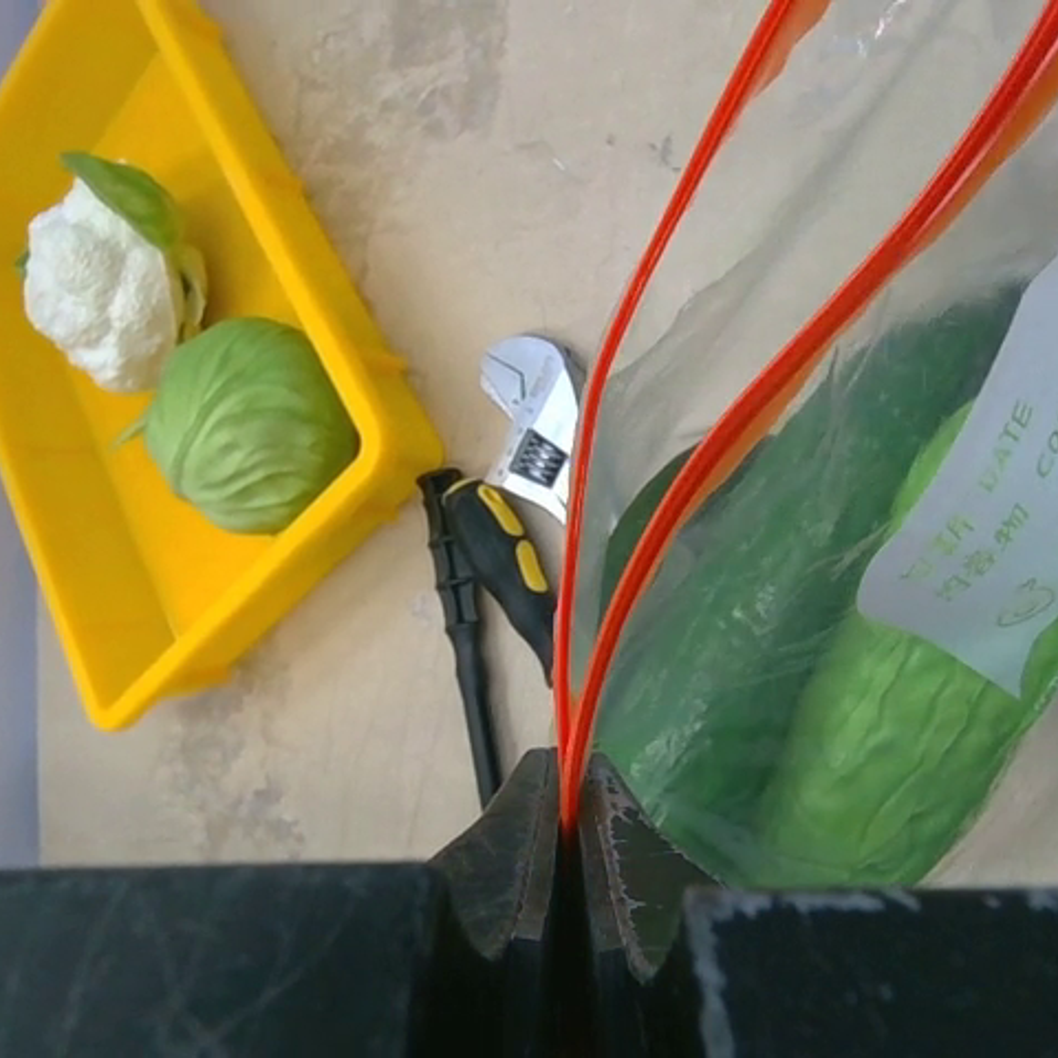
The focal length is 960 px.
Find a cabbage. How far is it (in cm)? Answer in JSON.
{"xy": [252, 439], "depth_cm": 41.5}
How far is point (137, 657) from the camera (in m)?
0.523
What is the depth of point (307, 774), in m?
0.501
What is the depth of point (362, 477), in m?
0.399
